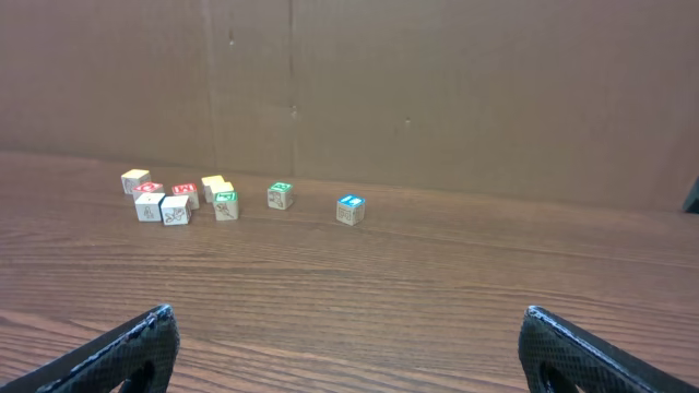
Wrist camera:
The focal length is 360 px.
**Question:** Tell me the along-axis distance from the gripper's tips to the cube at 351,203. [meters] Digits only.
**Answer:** 0.372

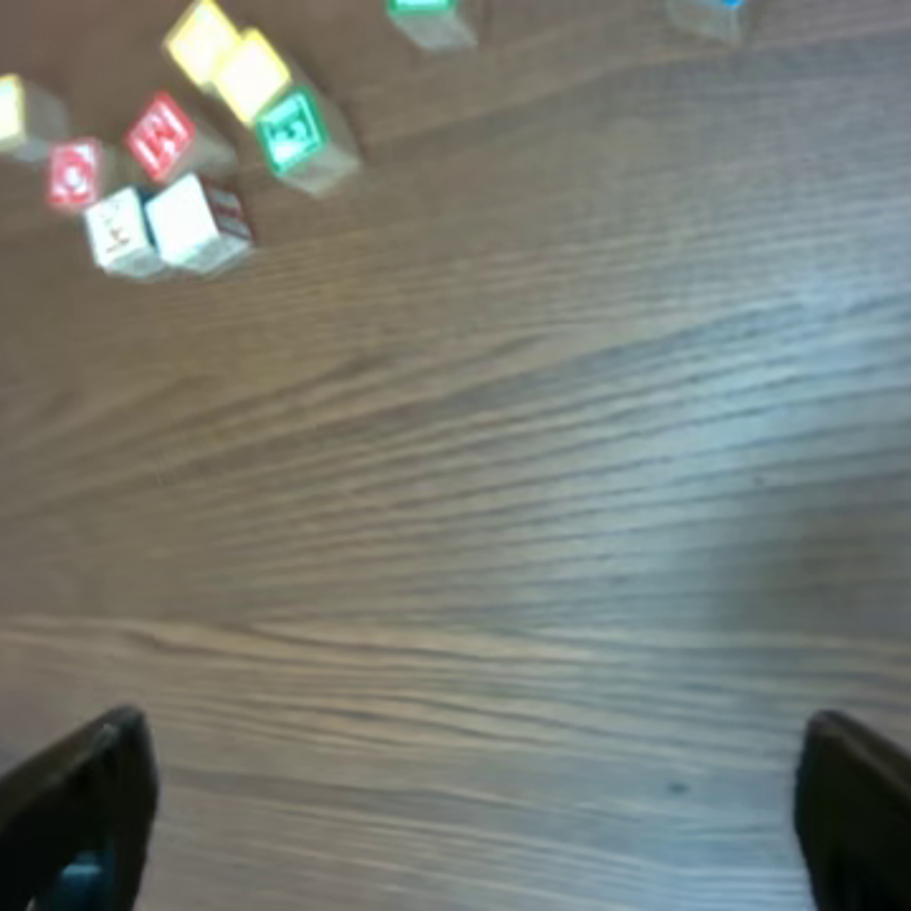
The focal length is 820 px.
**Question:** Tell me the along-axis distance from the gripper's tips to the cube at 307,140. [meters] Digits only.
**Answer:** 0.288

